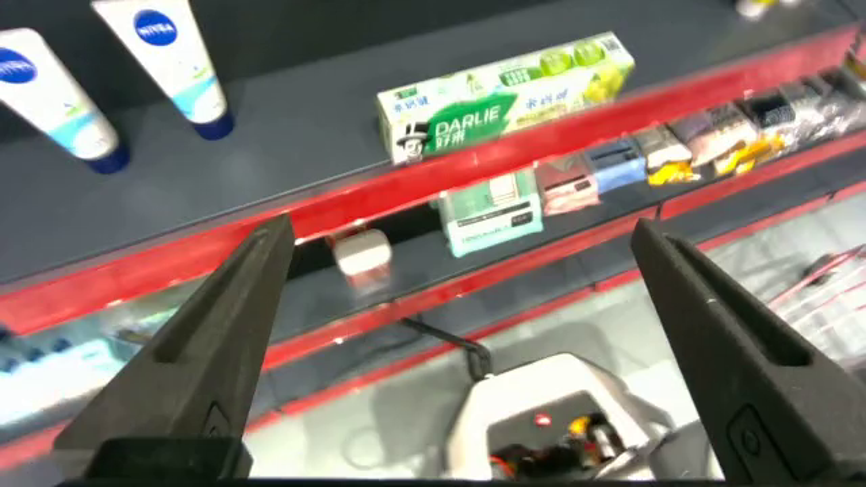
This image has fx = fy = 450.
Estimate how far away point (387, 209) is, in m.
0.406
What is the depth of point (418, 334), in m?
1.150
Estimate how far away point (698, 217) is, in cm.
133.4
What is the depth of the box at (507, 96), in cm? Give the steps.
Real span: about 5.8 cm
Endpoints: (498, 62), (516, 129)
Apparent span = sqrt((516 - 498)^2 + (129 - 62)^2) = 69 px
Depth = focal length * real span / apparent span = 450 * 5.8 / 69 = 37.8 cm
